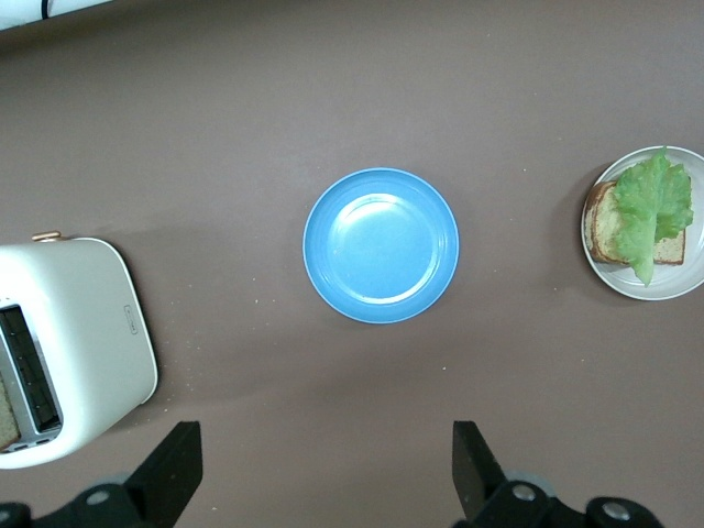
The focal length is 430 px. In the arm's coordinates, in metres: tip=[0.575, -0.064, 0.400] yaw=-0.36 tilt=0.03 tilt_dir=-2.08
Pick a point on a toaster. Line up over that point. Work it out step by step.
Toaster: pixel (77, 352)
Where the gripper would land: (349, 279)
Error right in the image ≈ -0.270 m
Error up in the image ≈ -0.046 m
Image right, in the arm's axes = (cos(yaw), sin(yaw)) = (cos(-0.36), sin(-0.36)) = (0.936, -0.352)
Image up, in the arm's axes = (-sin(yaw), cos(yaw)) = (0.352, 0.936)
Move = error right × image right + error up × image up = -0.270 × (0.936, -0.352) + (-0.046) × (0.352, 0.936) = (-0.269, 0.052) m
Target = tip + move = (0.575, -0.064) + (-0.269, 0.052) = (0.306, -0.012) m
Length of the move = √((-0.269)² + 0.052²) = 0.274 m
Already lined up (within 0.02 m)? 0.274 ≥ 0.02, so no
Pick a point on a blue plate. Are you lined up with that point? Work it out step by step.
Blue plate: pixel (380, 237)
Where the gripper would land: (349, 279)
Error right in the image ≈ 0.041 m
Error up in the image ≈ 0.055 m
Image right, in the arm's axes = (cos(yaw), sin(yaw)) = (cos(-0.36), sin(-0.36)) = (0.936, -0.352)
Image up, in the arm's axes = (-sin(yaw), cos(yaw)) = (0.352, 0.936)
Move = error right × image right + error up × image up = 0.041 × (0.936, -0.352) + 0.055 × (0.352, 0.936) = (0.058, 0.037) m
Target = tip + move = (0.575, -0.064) + (0.058, 0.037) = (0.633, -0.027) m
Length of the move = √(0.058² + 0.037²) = 0.069 m
Lined up (within 0.02 m)? 0.069 ≥ 0.02, so no
